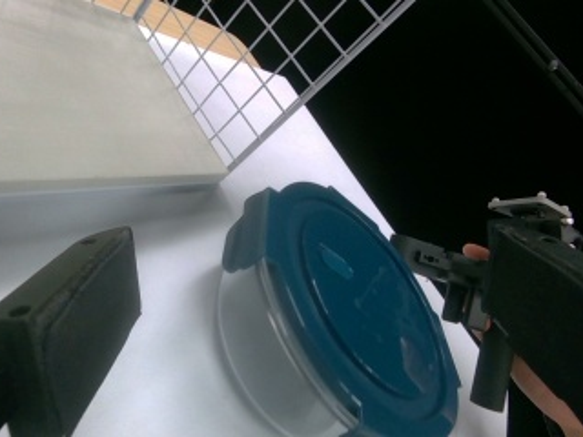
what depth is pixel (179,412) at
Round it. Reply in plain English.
I'd estimate 7 inches.

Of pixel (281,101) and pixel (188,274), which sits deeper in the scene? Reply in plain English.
That's pixel (281,101).

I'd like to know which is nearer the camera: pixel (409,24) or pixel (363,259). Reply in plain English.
Pixel (363,259), I think.

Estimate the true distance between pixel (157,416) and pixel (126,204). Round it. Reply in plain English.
It comes to 4 inches.

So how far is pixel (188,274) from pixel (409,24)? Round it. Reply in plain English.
Just about 42 inches.

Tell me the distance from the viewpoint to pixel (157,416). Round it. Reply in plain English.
Its depth is about 6 inches.

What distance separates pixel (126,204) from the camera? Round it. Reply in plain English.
It's about 8 inches away.

